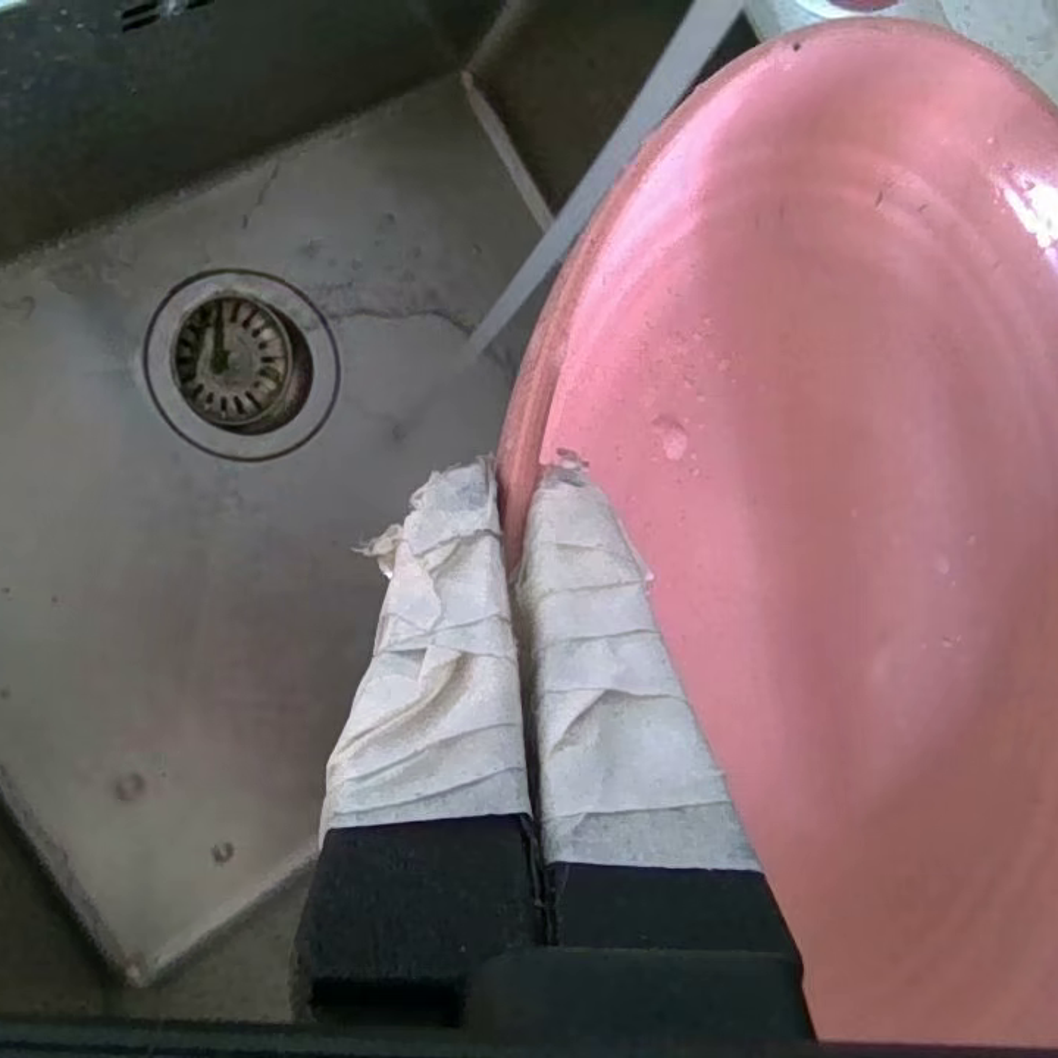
- Is the drain strainer seen at (243, 350) small enough across to fit a 2 in opening? Yes or no?
= No
